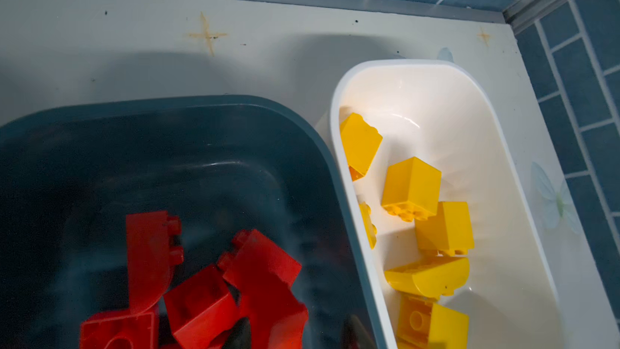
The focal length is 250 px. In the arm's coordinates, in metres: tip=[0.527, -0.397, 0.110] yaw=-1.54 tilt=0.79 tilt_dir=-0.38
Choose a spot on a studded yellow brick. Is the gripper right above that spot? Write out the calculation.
Studded yellow brick: at (413, 182)
Spot straight below the gripper: (244, 289)
Offset right in the picture ≈ 0.125 m
Offset up in the picture ≈ 0.072 m
Picture right, in the arm's axes = (cos(yaw), sin(yaw)) = (cos(-1.54), sin(-1.54)) = (0.031, -1.000)
Picture up, in the arm's axes = (-sin(yaw), cos(yaw)) = (1.000, 0.031)
Move = offset right × picture right + offset up × picture up = 0.125 × (0.031, -1.000) + 0.072 × (1.000, 0.031) = (0.076, -0.123) m
Goal = tip + move = (0.527, -0.397) + (0.076, -0.123) = (0.603, -0.520) m
Length of the move = √(0.076² + (-0.123)²) = 0.145 m
Lined up (within 0.02 m)? 0.145 ≥ 0.02, so no
